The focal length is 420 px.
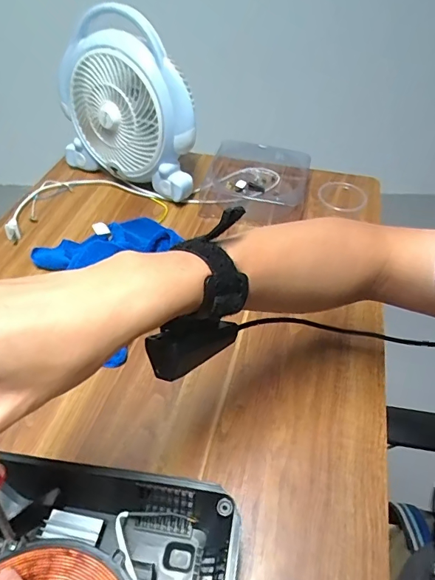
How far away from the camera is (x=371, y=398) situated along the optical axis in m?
0.468

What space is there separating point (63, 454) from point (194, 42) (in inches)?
26.87

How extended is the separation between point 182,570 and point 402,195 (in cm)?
201.7

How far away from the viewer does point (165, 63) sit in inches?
24.25

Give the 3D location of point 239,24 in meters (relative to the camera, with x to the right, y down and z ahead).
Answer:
(0.031, -0.370, 0.582)

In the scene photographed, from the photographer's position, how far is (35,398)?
0.226 meters

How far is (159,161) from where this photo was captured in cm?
69.8

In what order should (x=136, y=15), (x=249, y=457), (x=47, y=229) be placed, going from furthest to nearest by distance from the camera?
1. (x=47, y=229)
2. (x=136, y=15)
3. (x=249, y=457)

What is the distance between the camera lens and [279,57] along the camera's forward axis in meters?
0.545

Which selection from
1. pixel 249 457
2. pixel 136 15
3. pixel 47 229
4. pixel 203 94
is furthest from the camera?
pixel 203 94

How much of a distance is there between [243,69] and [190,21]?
224mm

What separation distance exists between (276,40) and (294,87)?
86mm

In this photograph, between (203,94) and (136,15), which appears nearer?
(136,15)

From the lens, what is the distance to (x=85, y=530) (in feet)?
1.150

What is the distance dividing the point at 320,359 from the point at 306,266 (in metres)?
0.214

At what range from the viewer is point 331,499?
399mm

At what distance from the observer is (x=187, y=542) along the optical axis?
0.358 m

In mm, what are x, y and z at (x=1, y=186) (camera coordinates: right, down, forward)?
(-1133, -544, 2215)

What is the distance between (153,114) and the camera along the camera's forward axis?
2.133 feet

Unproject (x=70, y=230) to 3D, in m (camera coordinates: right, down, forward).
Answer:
(-0.237, -0.096, 0.682)

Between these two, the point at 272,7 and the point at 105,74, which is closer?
the point at 272,7

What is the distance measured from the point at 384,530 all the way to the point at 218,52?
2.184ft

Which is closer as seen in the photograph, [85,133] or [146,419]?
[146,419]
